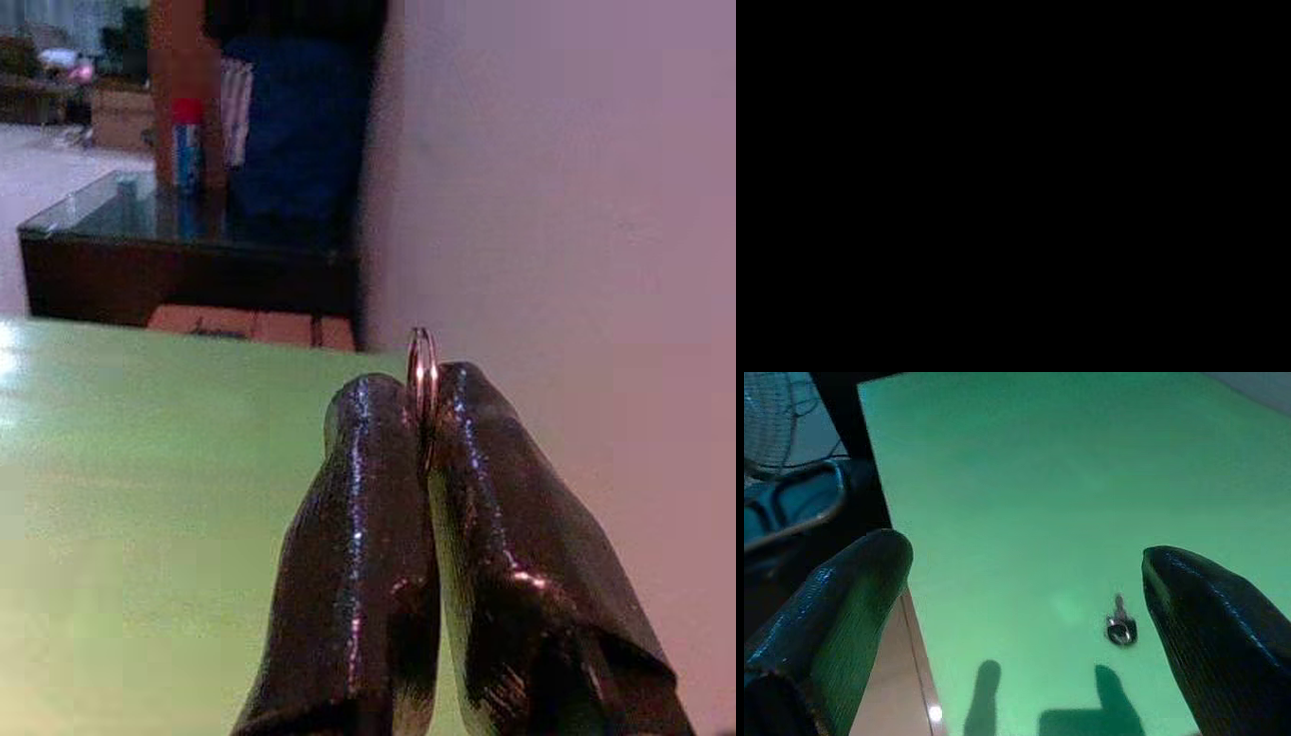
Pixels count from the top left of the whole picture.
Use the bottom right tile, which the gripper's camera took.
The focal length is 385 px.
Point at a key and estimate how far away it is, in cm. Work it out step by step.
Pixel: (1120, 627)
Endpoints: (1106, 620), (1134, 620)
Apparent size = 1134 − 1106 = 28 px
Real size ≈ 1.9 cm
Depth = focal length × real size / apparent size = 385 × 1.9 / 28 = 26.1 cm
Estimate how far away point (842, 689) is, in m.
0.07
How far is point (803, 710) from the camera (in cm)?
5.9
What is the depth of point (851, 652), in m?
0.07
